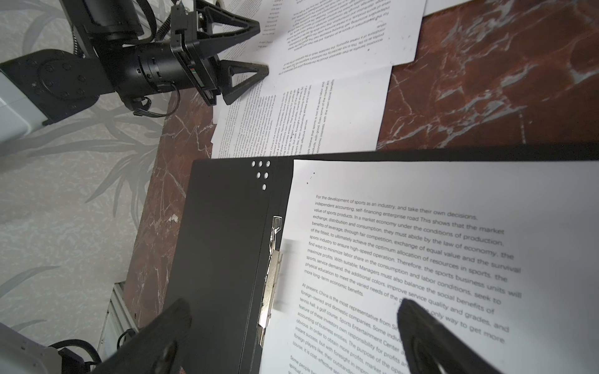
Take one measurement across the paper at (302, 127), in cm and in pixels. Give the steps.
Real size ≈ 8.4 cm
Edge pixels: (300, 88), (304, 154)
Apparent size = √((304 − 300)² + (154 − 88)²) = 66 px
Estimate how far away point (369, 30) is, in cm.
21.7
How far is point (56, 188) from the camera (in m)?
0.524
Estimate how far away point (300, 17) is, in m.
0.294
